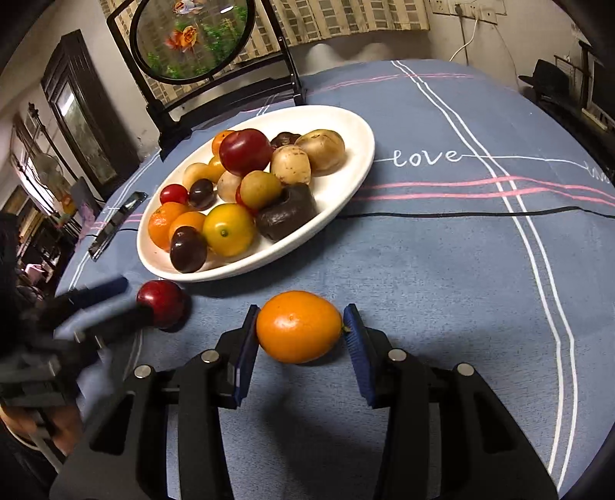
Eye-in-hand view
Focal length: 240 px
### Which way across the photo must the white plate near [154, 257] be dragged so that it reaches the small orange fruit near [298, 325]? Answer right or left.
Right.

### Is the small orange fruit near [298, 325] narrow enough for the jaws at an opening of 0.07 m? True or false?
True.

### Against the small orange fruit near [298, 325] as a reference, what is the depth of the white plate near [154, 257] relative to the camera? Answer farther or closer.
Farther.

